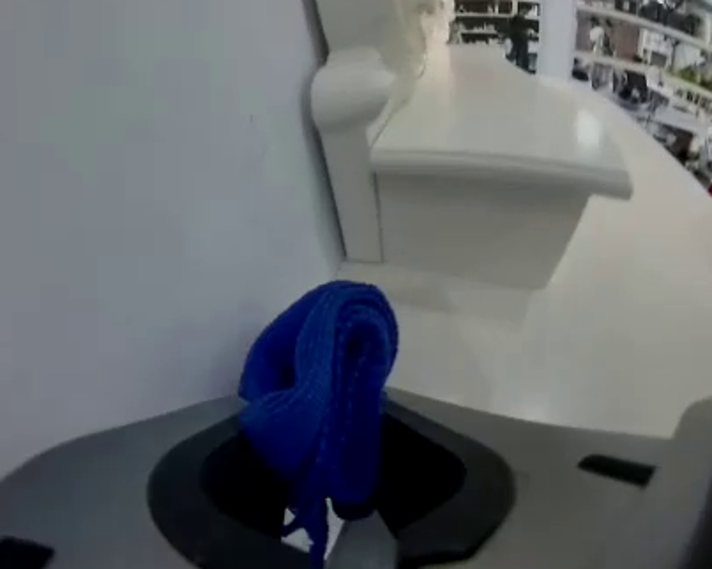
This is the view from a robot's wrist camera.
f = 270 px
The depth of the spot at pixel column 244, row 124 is 8.0 centimetres.
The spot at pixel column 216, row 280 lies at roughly 8.7 centimetres from the camera.
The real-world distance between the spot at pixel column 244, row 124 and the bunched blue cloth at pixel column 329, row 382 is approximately 9.2 centimetres.
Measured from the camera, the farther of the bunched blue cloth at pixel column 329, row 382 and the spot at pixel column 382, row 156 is the spot at pixel column 382, row 156.
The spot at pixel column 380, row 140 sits 12.8 centimetres from the camera.
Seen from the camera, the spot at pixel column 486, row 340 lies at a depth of 15.0 centimetres.
